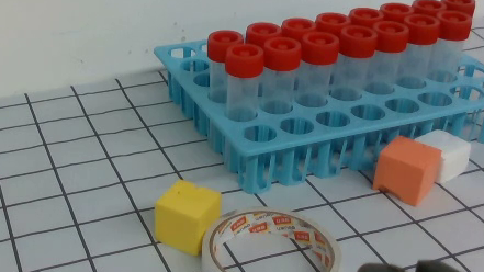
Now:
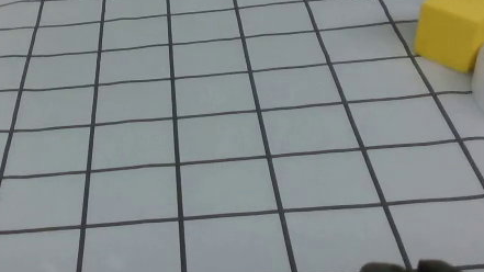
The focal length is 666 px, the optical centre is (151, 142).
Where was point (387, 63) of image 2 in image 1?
[136, 252]
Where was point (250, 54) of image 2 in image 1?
[20, 255]
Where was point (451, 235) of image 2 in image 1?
out of view
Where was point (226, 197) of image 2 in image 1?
out of view
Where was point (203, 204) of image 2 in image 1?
out of view
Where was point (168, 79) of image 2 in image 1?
out of view
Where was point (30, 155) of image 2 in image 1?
out of view
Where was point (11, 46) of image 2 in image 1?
out of view
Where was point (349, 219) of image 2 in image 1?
out of view
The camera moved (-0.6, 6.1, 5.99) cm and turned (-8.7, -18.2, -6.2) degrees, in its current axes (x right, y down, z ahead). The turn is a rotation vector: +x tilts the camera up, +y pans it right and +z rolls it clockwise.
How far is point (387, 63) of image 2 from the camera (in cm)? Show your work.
In image 1: (136, 252)
Lens distortion: small
With the camera's turn undone = (136, 252) rotated by (8.7, 18.2, 6.2) degrees = (345, 161)
Shift in y = 161 − 63 = 98 px
Pixels from centre = 161 − 142 = 19 px
Depth = (focal length × move down − pixels from centre × move ahead) ÷ shift = (666 × 6.1 − 19 × 5.99) ÷ 98 = (4062.6 − 113.81) ÷ 98 = 3948.79 ÷ 98 = 40.3 cm
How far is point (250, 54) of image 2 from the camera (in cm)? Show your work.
In image 1: (20, 255)
Lens distortion: small
With the camera's turn undone = (20, 255) rotated by (8.7, 18.2, 6.2) degrees = (228, 148)
Shift in y = 148 − 54 = 94 px
Pixels from centre = 148 − 142 = 6 px
Depth = (focal length × move down − pixels from centre × move ahead) ÷ shift = (666 × 6.1 − 6 × 5.99) ÷ 94 = (4062.6 − 35.94) ÷ 94 = 4026.66 ÷ 94 = 42.8 cm
